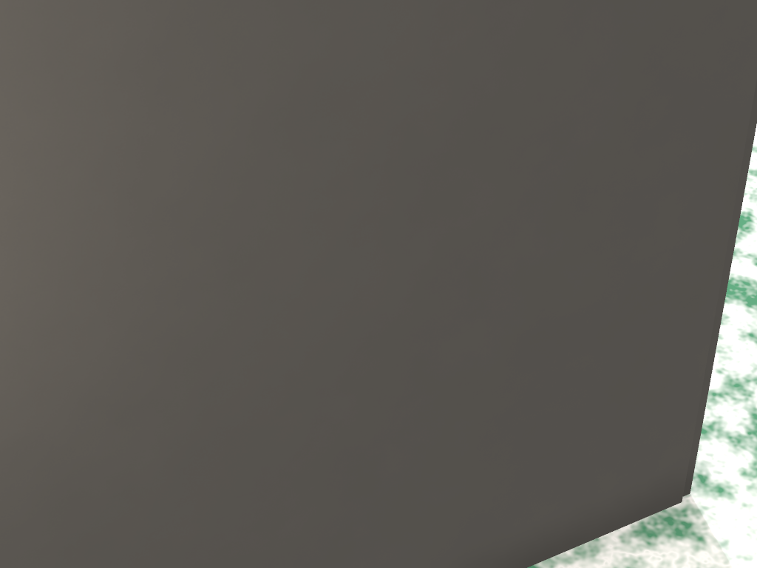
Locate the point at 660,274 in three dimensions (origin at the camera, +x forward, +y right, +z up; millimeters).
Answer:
(1057, 151, 5)

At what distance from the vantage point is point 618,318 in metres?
1.060

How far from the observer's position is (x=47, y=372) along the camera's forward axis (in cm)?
87.1

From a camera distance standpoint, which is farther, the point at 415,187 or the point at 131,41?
the point at 415,187

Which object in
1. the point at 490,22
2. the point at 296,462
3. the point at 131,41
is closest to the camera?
the point at 131,41

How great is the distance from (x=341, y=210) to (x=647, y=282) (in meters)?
0.221

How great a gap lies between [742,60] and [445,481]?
273 millimetres

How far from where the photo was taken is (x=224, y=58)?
2.693ft

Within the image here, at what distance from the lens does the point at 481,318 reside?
100.2 centimetres

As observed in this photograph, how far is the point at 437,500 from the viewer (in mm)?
1071

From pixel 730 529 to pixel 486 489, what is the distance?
181mm

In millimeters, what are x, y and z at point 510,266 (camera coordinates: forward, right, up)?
(990, 66, 9)

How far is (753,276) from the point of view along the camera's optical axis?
136.9 centimetres

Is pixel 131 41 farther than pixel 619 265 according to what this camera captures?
No

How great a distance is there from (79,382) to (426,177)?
0.186 m

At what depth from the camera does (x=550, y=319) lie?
1.031m

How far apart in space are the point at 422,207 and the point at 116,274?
0.157m

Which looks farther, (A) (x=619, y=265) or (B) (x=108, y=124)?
(A) (x=619, y=265)

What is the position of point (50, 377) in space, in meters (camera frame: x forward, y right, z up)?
(0.874, -0.145, -0.041)

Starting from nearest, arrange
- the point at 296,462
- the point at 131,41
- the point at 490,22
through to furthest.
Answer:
the point at 131,41 → the point at 490,22 → the point at 296,462

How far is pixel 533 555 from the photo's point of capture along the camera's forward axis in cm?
114.9

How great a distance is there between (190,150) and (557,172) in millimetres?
210

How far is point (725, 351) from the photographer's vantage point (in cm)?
130.7
